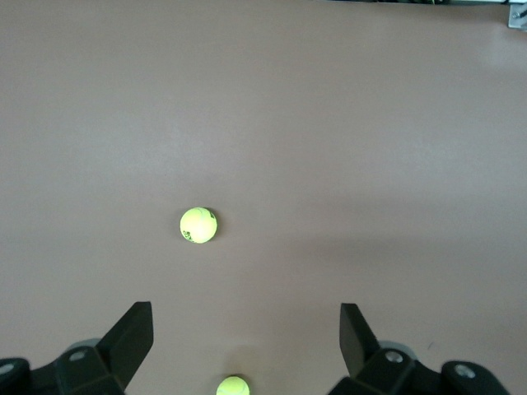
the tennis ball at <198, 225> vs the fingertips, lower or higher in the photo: Higher.
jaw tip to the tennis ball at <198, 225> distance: 0.439 metres.
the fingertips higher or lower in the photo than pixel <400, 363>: Higher.
